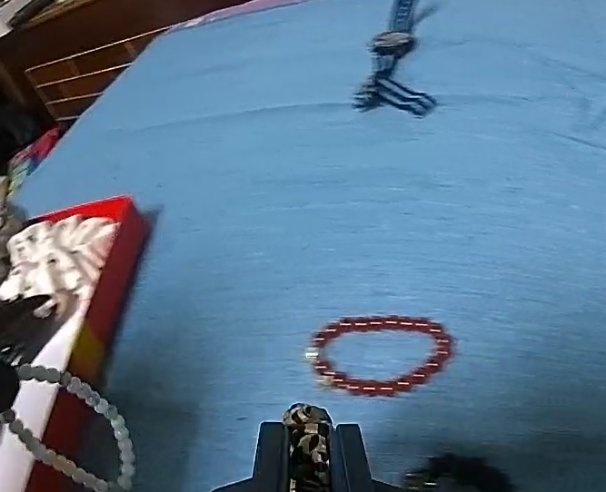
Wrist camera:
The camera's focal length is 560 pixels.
The estimated depth of the point at (237, 271) from the camera is 339mm.
From the camera's viewpoint, the closer of the point at (243, 130) and the point at (57, 1) is the point at (243, 130).
Between the point at (406, 98) and the point at (369, 239), the one closer to the camera is the point at (369, 239).
The distance between the lens and the point at (409, 230) is 319mm.
The depth of the point at (235, 105) is 509mm.
